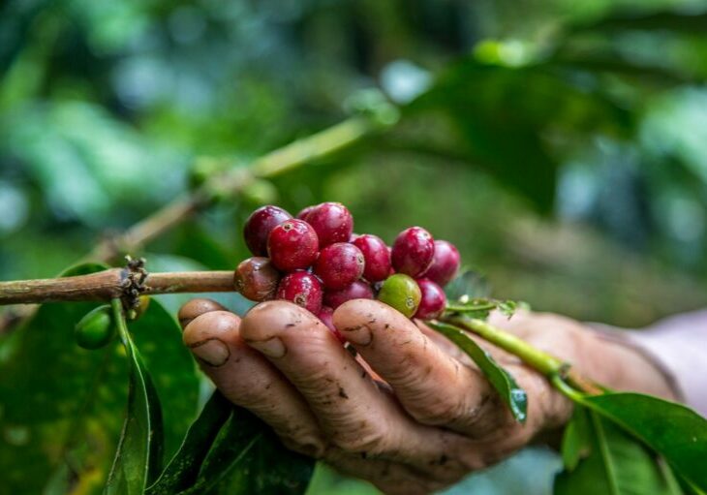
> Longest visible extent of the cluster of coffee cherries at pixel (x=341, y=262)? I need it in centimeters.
5.8 centimeters
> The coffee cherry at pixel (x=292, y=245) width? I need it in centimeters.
1.4 centimeters
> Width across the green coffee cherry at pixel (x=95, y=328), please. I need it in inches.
0.4 inches
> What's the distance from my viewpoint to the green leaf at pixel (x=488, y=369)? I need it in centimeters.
32.2 centimeters
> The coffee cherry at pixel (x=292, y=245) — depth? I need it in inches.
11.8 inches
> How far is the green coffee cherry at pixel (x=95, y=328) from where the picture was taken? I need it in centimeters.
30.1 centimeters
